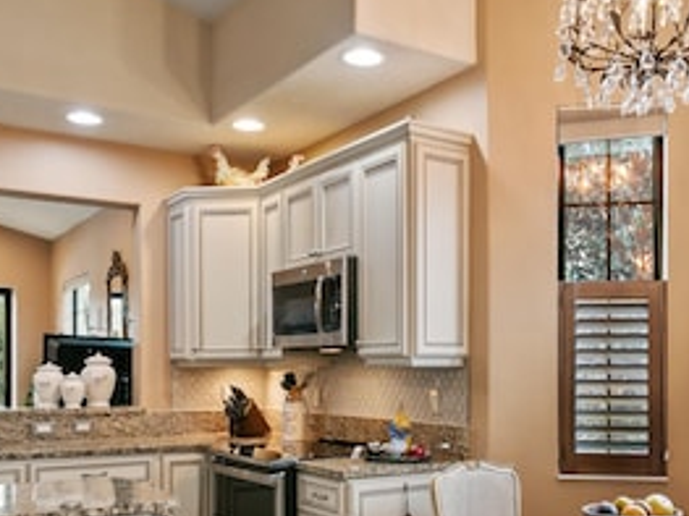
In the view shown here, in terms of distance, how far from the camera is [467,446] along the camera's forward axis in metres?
3.58

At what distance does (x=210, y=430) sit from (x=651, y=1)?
150 inches

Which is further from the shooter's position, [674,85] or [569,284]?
[569,284]

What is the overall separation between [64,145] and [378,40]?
7.62ft

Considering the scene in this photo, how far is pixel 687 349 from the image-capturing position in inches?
126

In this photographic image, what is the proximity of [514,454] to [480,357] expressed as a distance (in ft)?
1.56

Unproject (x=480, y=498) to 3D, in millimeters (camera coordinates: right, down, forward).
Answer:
(520, 916, 2821)

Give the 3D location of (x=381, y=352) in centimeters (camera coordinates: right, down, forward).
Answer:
(18, 46, 370)

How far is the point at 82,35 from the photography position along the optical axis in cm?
447

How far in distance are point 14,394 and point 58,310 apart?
0.78m

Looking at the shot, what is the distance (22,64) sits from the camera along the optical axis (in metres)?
4.27

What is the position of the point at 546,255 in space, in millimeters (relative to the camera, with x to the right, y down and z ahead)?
(934, -4, 3533)

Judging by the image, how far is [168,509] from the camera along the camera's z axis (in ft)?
7.76

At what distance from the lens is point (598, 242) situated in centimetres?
353

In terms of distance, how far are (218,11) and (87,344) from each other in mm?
2182

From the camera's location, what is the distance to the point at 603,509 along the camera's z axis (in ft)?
7.13

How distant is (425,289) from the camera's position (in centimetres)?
357

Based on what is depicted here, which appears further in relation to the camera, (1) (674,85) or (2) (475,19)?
(2) (475,19)

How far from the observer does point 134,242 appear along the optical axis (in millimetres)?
5160

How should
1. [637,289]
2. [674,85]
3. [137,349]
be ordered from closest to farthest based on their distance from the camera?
[674,85]
[637,289]
[137,349]

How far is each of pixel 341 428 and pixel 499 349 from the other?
139 cm

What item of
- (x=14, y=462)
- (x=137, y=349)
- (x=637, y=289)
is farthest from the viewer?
(x=137, y=349)

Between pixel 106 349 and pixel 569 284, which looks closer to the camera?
pixel 569 284
